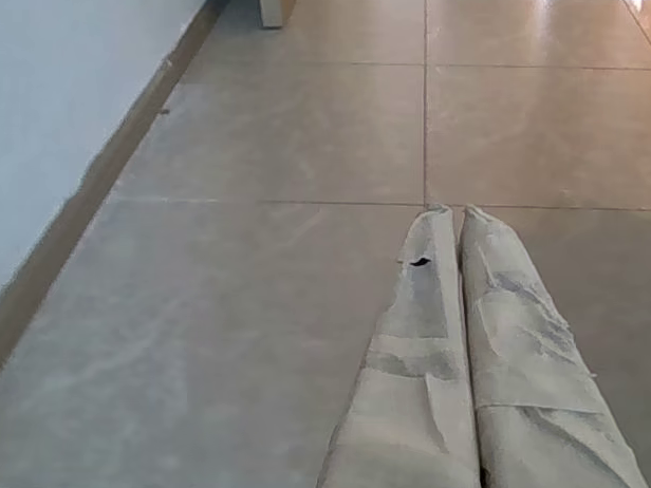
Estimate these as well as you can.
dist pixel [240, 313] to pixel [275, 390]? Use mm. Answer in JSON.
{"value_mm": 167}
Check: pixel [275, 390] nearer than 2000 mm to camera? Answer in JSON.
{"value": true}
How far away does pixel [465, 110] sit from the point where this was shot? Use mm. Answer in JSON.
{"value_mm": 1562}
Looking at this photo, what's the depth of pixel [15, 67]? Use mm. Answer in JSON.
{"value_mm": 1076}
please estimate depth for pixel [430, 136]
Use mm. Answer in JSON.
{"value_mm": 1474}
